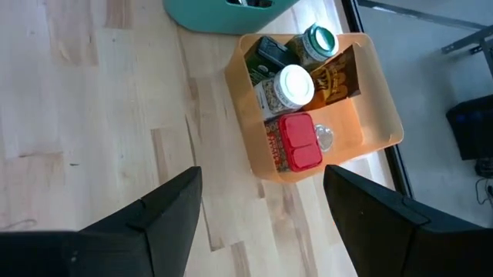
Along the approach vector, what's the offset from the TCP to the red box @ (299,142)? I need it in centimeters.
approximately 16.4 cm
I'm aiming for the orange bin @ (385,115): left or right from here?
right
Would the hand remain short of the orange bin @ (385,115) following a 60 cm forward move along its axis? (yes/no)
no
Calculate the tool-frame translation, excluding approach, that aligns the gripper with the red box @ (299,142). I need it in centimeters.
right by 4.9 cm, then down by 4.9 cm
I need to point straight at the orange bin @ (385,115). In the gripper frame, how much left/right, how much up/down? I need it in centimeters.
right by 22.3 cm, then down by 5.8 cm
